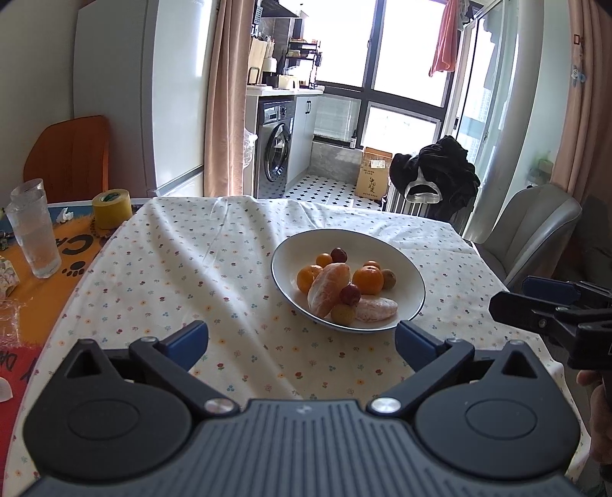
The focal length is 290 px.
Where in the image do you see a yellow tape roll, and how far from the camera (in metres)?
(112, 209), 0.423 metres

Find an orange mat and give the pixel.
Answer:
[57,244]

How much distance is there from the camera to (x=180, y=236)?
436mm

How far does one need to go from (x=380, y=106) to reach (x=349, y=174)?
79.3 cm

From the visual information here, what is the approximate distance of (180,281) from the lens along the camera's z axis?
0.354 m

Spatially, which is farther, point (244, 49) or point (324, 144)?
point (324, 144)

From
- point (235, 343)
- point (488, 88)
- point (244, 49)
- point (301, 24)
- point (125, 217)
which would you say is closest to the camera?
point (235, 343)

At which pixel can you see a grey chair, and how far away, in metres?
(536,226), 0.889 metres

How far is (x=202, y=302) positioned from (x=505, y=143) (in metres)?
1.392

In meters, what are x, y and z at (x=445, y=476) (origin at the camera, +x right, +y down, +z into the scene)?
(0.027, 0.042, 0.036)

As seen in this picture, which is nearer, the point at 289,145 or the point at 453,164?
the point at 453,164

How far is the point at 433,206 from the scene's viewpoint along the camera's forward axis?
123.1 centimetres

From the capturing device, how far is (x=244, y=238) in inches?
18.09

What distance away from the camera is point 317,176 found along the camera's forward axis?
115.34 inches

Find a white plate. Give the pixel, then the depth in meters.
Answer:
(411, 275), 0.381 meters

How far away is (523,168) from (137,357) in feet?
4.984

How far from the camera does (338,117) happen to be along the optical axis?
2672 millimetres

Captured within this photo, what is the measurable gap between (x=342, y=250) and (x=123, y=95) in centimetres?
95.6

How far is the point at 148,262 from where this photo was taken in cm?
37.4

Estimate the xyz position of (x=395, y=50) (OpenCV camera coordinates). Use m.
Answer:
(0.881, -1.948, 2.084)

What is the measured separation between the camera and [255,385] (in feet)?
0.832
